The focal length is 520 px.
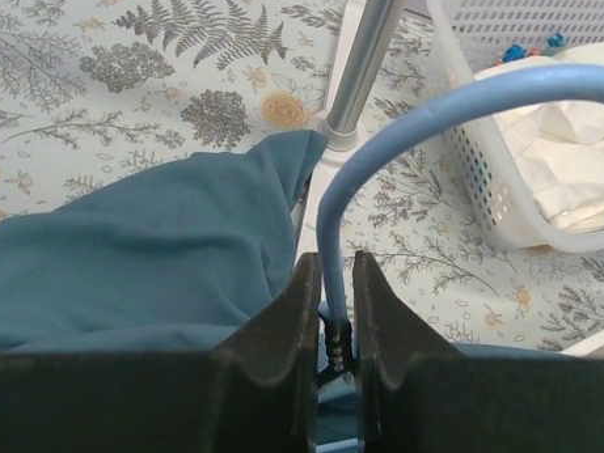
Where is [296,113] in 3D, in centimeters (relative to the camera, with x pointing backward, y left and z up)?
(-47.0, 0.4, 10.4)

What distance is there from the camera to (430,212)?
458 mm

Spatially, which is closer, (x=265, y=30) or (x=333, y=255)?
(x=333, y=255)

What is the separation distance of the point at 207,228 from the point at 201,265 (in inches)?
1.09

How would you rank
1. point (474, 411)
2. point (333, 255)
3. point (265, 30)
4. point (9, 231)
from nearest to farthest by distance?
point (474, 411) → point (333, 255) → point (9, 231) → point (265, 30)

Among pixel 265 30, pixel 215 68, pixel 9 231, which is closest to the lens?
pixel 9 231

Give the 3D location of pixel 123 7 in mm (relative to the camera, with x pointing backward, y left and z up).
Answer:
(-476, 164, 202)

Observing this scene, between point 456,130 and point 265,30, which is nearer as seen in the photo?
point 456,130

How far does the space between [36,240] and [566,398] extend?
0.363 m

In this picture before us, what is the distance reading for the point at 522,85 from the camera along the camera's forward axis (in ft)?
0.255

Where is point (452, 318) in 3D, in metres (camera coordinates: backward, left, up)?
(-0.421, -0.125, -0.076)

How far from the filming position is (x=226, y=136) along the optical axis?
1.455 feet

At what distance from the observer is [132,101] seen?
0.438 metres

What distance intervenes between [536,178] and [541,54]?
0.194 meters

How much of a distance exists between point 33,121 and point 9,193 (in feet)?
0.208

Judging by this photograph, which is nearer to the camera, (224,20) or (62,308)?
(62,308)

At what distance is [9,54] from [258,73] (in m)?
0.204

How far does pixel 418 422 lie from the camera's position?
0.114ft

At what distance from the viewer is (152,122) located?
43.4cm

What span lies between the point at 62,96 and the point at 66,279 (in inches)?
6.50

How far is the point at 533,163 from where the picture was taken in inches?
16.57

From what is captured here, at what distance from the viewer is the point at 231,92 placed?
1.519ft

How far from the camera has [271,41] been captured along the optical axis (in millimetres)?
499
